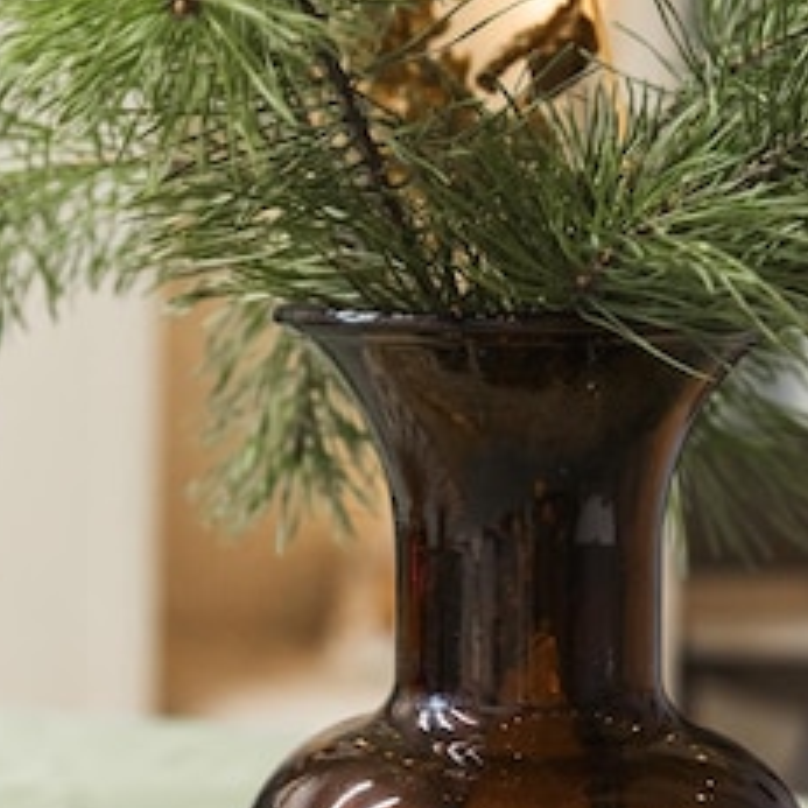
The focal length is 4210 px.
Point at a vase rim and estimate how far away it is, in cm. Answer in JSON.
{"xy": [508, 330], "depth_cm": 107.3}
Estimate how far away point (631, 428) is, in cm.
109.7
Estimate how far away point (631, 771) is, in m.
1.08
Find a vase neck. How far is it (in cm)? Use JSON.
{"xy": [522, 505], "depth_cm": 110.0}
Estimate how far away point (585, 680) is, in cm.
109.8
